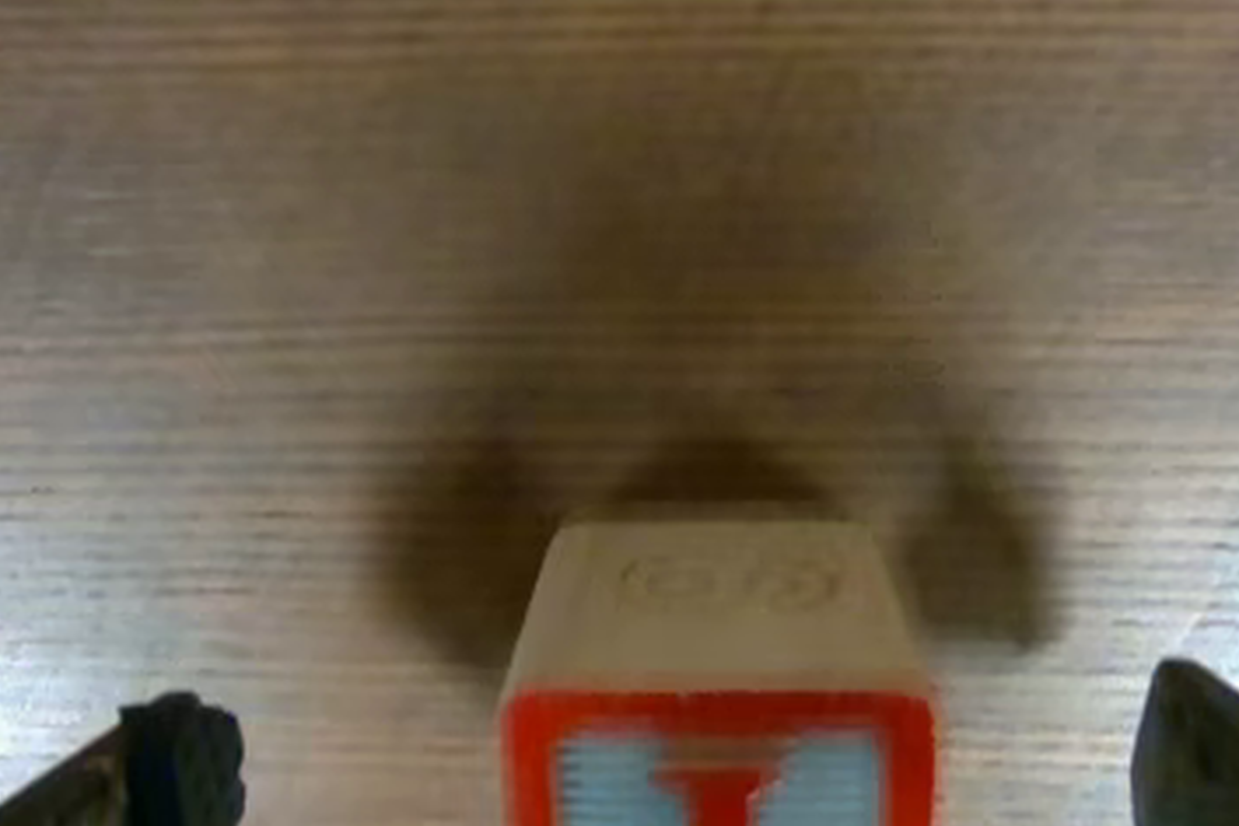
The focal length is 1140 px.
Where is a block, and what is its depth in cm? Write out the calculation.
Position in the image: (722, 698)
Opposite edges: (505, 743), (932, 743)
Size in the image = 932 - 505 = 427 px
True size ≈ 2.9 cm
Depth = focal length × true size / size in the image = 1140 × 2.9 / 427 = 7.7 cm
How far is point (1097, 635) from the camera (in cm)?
10.8
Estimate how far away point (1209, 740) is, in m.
0.08
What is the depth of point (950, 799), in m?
0.11
